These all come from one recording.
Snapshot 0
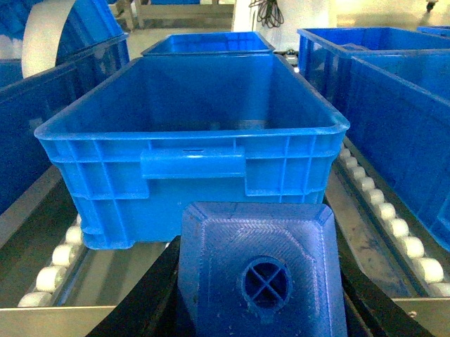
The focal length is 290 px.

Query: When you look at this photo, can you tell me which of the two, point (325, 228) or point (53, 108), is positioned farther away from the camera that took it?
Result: The farther one is point (53, 108).
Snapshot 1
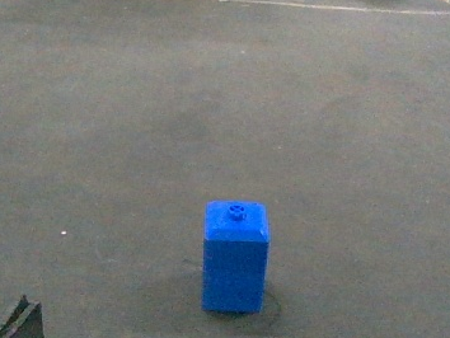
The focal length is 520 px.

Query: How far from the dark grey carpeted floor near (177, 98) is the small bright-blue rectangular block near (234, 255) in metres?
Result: Looks like 0.45 meters.
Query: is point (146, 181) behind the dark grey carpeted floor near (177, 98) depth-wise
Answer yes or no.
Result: no
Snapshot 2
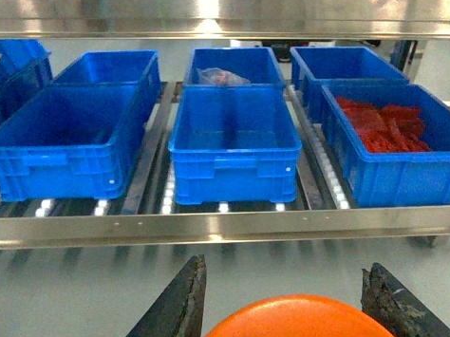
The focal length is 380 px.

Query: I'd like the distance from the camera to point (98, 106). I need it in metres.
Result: Depth: 1.34 meters.
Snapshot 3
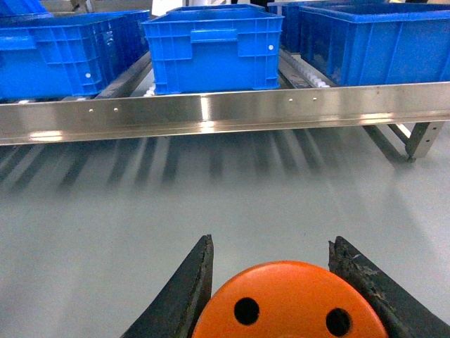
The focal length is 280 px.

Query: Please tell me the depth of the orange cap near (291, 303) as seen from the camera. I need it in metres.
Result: Roughly 0.06 meters.
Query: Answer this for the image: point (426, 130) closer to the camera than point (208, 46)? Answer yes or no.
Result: no
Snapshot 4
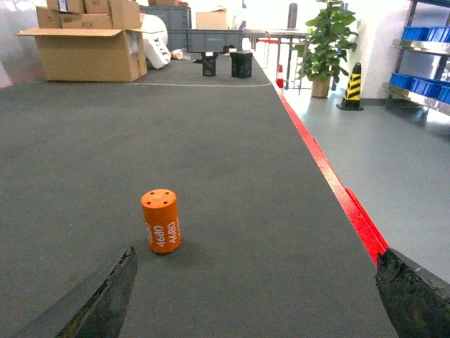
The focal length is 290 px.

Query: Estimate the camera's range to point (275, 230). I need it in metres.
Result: About 0.43 meters.
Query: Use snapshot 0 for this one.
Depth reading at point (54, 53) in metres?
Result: About 0.57 meters from the camera.
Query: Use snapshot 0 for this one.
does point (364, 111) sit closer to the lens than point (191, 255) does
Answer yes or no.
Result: no
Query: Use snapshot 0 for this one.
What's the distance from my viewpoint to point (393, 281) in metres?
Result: Maybe 0.31 meters.
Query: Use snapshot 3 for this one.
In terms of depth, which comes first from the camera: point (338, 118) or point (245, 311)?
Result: Pretty sure it's point (245, 311).
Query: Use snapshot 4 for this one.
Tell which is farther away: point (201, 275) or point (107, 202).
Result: Point (107, 202) is farther.
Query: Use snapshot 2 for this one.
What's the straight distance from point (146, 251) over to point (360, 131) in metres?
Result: About 0.82 meters, straight-line.
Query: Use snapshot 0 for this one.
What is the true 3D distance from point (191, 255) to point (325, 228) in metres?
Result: That's roughly 0.03 meters.
